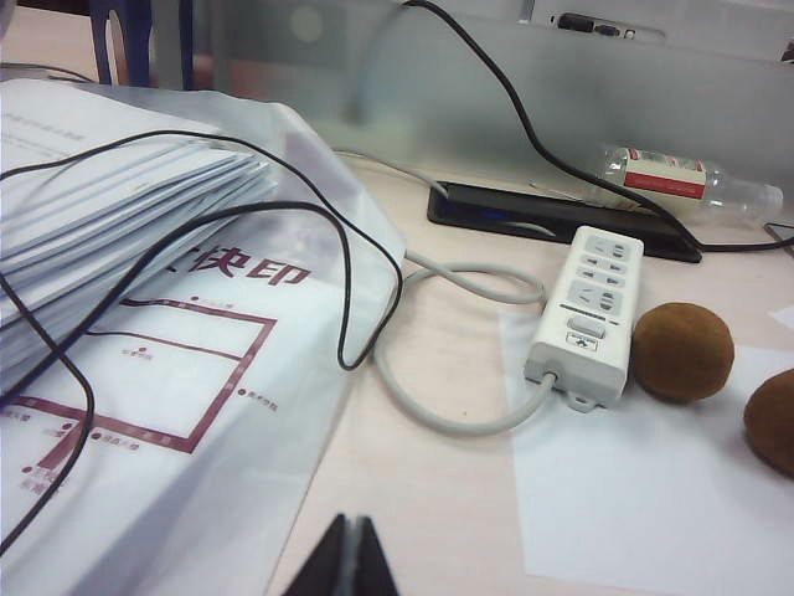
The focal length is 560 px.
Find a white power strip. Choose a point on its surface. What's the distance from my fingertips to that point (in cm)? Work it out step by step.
Where the fingertips would meet: at (352, 525), depth ≈ 9.5 cm
White power strip: at (583, 338), depth ≈ 34.2 cm
Ahead = object depth − fingertip depth = 34.2 − 9.5 = 24.7 cm
Right of the fingertips ≈ 11.6 cm
Down from the fingertips ≈ -1.4 cm
Total distance = √(ahead² + right² + down²) = √(24.7² + 11.6² + (-1.4)²) = 27.3 cm
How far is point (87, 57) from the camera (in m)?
0.763
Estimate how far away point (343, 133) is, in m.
0.655
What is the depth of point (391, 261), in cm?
38.0
